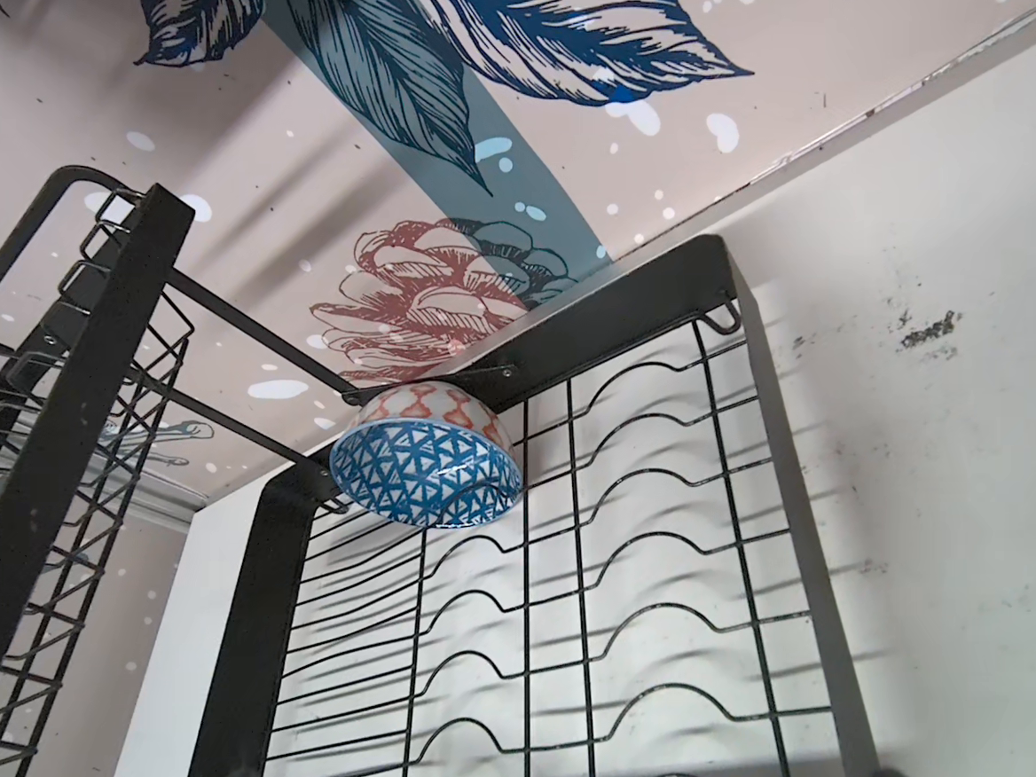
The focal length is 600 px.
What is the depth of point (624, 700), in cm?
28.7
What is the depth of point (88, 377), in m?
0.22
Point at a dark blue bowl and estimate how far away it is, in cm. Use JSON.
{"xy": [424, 459], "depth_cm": 37.4}
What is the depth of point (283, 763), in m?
0.41
